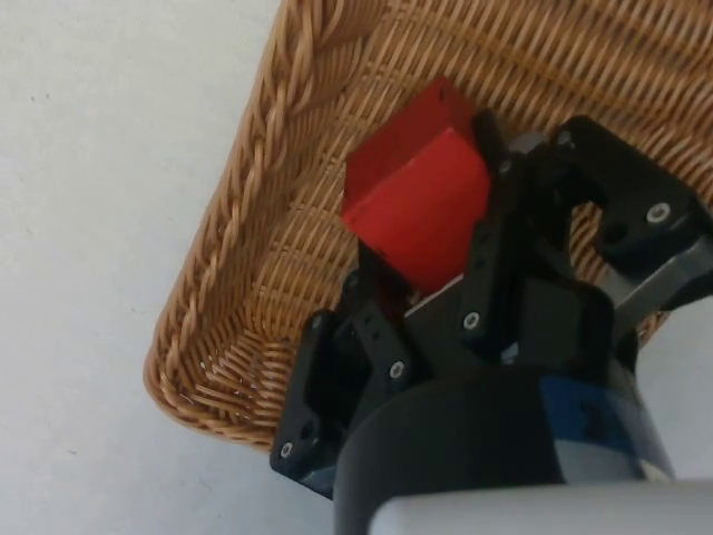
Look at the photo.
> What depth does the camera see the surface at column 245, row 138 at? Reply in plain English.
Looks like 23.9 centimetres.
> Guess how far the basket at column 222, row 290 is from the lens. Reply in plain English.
Estimated at 29.4 centimetres.
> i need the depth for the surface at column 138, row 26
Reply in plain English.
It's roughly 27.6 centimetres from the lens.
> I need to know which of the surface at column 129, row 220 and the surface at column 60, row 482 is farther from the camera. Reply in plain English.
That's the surface at column 60, row 482.
